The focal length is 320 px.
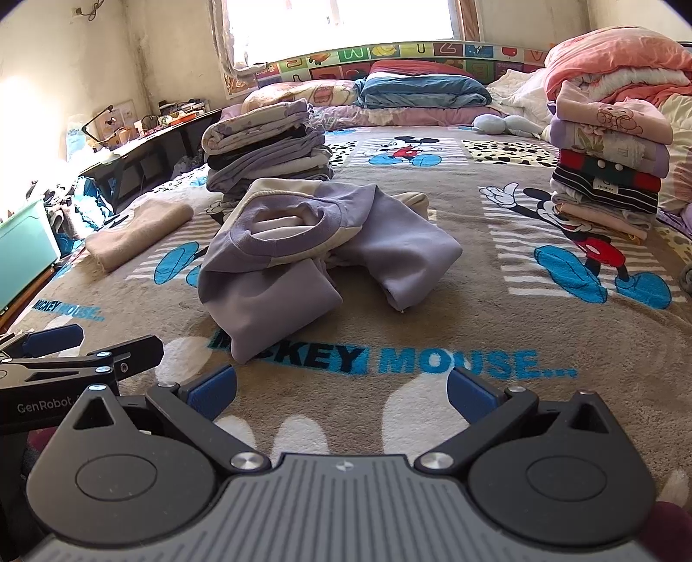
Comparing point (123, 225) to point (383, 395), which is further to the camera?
point (123, 225)

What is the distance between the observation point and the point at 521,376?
0.243m

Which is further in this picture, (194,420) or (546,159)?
(546,159)

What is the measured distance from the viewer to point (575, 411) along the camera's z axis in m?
0.066

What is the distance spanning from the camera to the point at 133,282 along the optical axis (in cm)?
47.3

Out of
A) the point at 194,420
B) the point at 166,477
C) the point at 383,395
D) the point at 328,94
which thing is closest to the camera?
the point at 166,477

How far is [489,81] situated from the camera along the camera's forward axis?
4.409ft

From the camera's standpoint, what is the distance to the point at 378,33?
139.5 centimetres

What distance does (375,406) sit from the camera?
25.1cm

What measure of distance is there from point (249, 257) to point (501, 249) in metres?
0.315

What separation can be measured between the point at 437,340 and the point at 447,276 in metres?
0.104

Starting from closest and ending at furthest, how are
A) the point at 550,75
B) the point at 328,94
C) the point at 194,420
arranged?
the point at 194,420, the point at 550,75, the point at 328,94

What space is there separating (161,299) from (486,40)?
6.256 feet

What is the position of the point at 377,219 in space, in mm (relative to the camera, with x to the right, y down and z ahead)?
(44, -89, 391)

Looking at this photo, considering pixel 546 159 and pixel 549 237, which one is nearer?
pixel 549 237

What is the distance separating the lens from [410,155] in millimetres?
784

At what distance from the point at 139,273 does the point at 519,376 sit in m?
0.586

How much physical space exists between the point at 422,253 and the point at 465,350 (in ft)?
0.350

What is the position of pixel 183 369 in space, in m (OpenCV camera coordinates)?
(-0.170, 0.084, 0.308)

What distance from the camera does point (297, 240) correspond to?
32.1cm

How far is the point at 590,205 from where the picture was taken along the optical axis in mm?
407

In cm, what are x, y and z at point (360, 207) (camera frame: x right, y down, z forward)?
(2.3, -10.0, 37.3)

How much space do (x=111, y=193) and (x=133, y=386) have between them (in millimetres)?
1508
